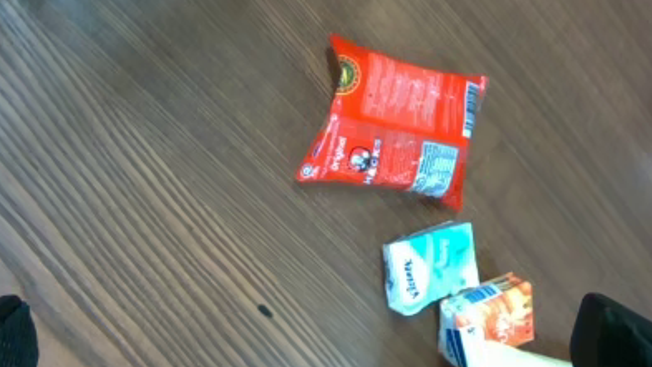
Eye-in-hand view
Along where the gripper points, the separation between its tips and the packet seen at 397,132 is 27.8 centimetres.
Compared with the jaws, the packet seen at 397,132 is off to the right.
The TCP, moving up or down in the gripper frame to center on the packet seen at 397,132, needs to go 9.7 centimetres down.
